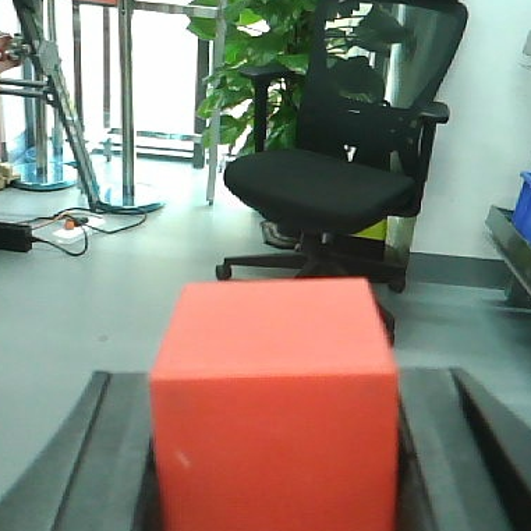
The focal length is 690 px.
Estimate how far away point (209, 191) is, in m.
3.039
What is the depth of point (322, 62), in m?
2.264
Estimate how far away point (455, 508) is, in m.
0.095
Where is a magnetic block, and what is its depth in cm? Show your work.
Position in the image: (275, 375)
Edge pixels: (154, 429), (397, 424)
Span in pixels = √((397 - 154)² + (429 - 424)²) = 243 px
Physical span ≈ 3.2 cm
Distance = focal length · physical span / span in pixels = 690 · 3.2 / 243 = 9.1 cm
